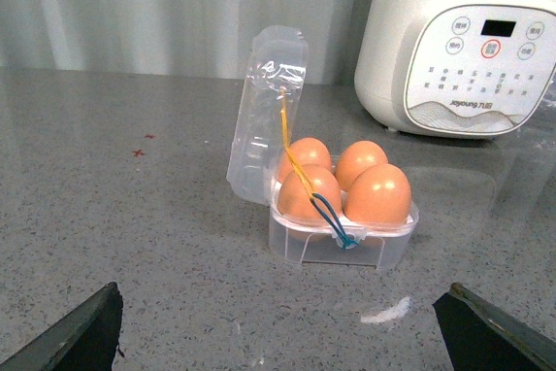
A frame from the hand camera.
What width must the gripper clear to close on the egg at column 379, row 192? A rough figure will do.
4 cm
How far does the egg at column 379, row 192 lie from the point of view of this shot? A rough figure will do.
24 cm
